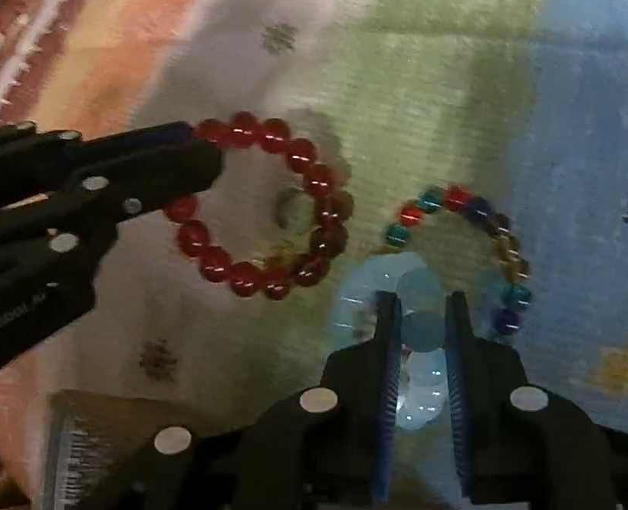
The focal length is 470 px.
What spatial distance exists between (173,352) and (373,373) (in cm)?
15.1

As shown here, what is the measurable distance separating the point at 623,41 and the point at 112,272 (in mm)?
275

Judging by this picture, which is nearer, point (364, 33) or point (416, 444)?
point (416, 444)

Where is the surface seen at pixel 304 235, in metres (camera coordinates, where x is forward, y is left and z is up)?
(0.201, 0.004, 0.008)

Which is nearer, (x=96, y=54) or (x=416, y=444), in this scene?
(x=416, y=444)

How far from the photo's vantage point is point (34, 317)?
0.280 ft

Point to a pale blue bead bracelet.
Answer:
(421, 337)

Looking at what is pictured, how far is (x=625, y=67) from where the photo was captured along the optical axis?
14.7 cm

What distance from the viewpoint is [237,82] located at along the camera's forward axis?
0.784ft

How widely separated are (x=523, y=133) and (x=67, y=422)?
0.693 ft

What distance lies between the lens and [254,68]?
23.6cm

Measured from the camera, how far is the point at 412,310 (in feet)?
0.396

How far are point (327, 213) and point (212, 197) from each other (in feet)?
0.219

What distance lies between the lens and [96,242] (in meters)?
0.112

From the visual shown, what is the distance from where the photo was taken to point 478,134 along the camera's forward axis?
0.173 m

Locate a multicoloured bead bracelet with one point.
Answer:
(479,214)

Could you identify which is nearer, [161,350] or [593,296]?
[593,296]

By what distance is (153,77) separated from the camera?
27.5cm

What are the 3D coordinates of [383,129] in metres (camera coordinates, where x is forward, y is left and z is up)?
(0.193, -0.029, 0.053)
